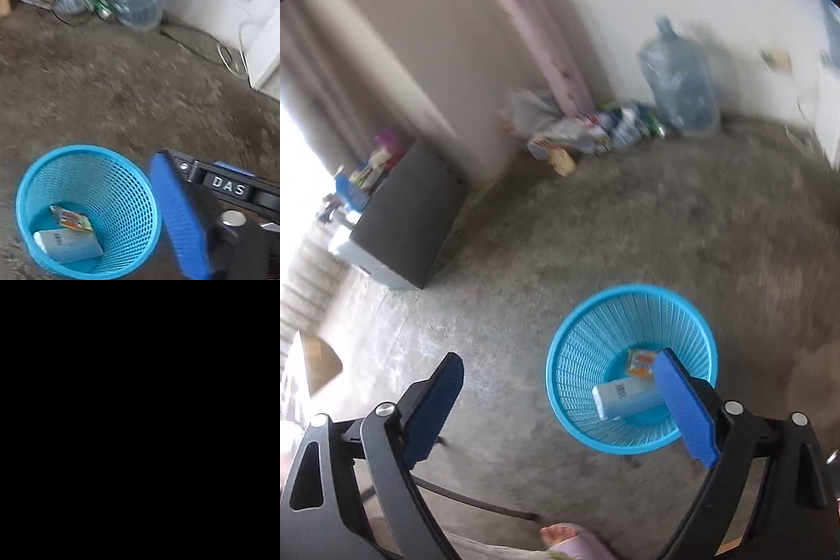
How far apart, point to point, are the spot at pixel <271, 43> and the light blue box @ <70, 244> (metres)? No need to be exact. 1.19 m
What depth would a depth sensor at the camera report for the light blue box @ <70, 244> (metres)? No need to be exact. 0.62 m
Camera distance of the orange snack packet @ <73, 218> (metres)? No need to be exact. 0.69 m
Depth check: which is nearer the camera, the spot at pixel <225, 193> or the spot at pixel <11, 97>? the spot at pixel <225, 193>
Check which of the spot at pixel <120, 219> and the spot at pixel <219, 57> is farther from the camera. the spot at pixel <219, 57>
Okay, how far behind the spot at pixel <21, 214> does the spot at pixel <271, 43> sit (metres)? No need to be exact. 0.83 m
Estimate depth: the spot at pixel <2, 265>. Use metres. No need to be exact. 0.61 m
